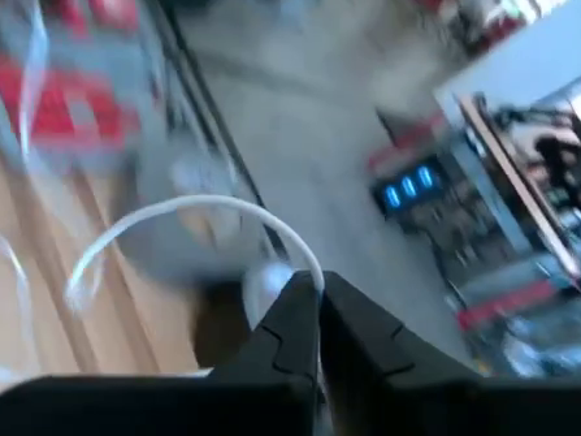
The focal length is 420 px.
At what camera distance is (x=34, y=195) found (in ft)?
1.005

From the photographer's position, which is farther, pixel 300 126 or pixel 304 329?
pixel 300 126

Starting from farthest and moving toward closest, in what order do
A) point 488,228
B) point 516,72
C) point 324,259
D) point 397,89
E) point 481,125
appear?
point 397,89 → point 516,72 → point 488,228 → point 481,125 → point 324,259

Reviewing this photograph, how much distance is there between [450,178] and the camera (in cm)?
255.4

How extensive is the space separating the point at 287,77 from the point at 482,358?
2408 mm

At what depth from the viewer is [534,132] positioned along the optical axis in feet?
9.428

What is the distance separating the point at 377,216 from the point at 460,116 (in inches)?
35.21

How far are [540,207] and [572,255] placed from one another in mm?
364

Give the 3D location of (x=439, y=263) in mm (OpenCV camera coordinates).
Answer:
(1143, 349, 3229)

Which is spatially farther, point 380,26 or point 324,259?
point 380,26

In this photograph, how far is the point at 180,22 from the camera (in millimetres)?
2051

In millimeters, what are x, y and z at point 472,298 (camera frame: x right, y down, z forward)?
(1380, 612, 3199)

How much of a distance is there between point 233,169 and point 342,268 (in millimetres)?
1821

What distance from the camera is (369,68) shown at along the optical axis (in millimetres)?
3996

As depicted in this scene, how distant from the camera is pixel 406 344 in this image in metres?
0.067

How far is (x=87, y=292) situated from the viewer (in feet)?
0.993

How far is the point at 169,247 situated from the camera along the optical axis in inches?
12.89

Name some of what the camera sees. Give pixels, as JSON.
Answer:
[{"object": "white cord", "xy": [156, 208]}]
